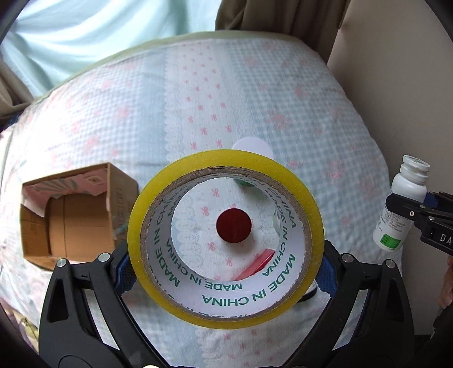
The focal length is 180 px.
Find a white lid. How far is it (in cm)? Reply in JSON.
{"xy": [254, 145], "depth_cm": 27.1}
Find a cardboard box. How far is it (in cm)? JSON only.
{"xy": [87, 219], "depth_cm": 26.5}
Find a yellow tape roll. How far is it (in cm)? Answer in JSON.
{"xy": [200, 301], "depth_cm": 8.0}
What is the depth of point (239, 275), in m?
0.252
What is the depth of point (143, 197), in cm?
7.2
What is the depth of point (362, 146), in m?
0.335
